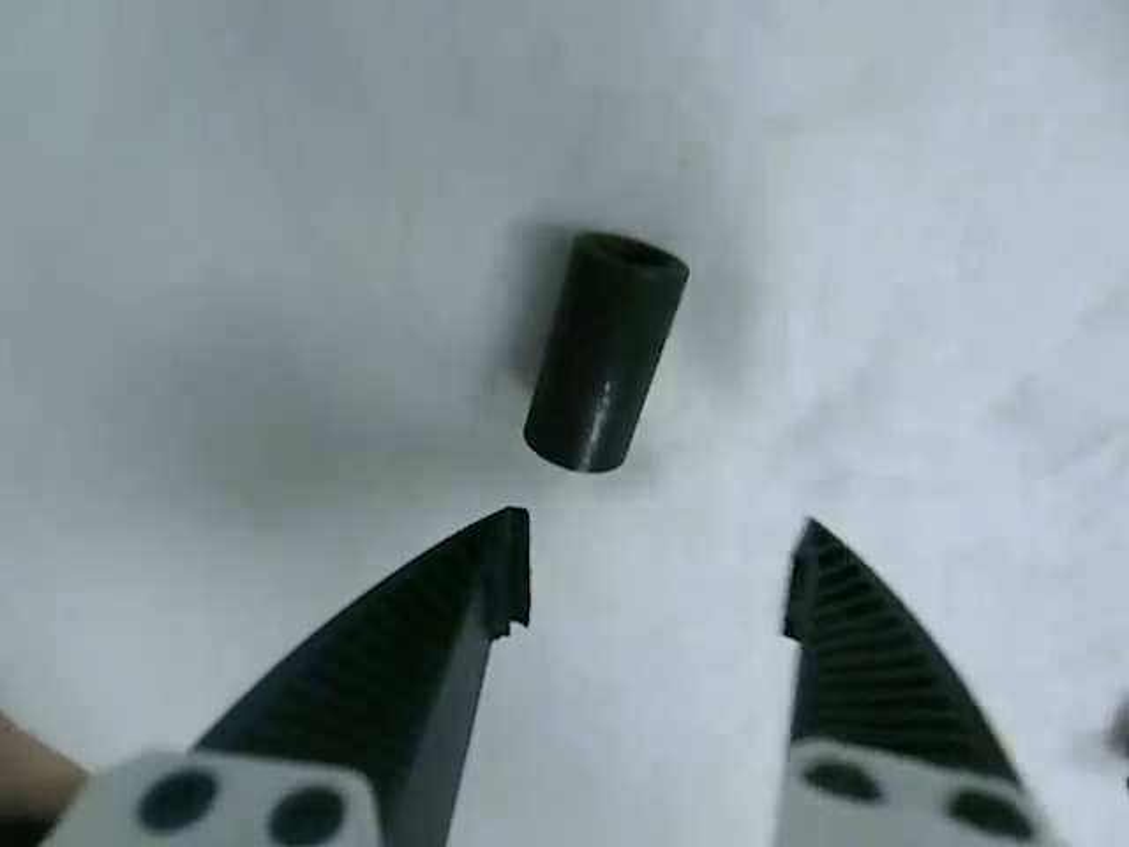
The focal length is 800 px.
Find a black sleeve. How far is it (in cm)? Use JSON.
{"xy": [605, 352], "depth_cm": 13.4}
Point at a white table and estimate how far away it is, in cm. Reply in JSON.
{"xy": [214, 212], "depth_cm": 14.2}
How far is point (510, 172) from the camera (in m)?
0.135
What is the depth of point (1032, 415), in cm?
15.2
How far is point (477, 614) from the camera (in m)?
0.115
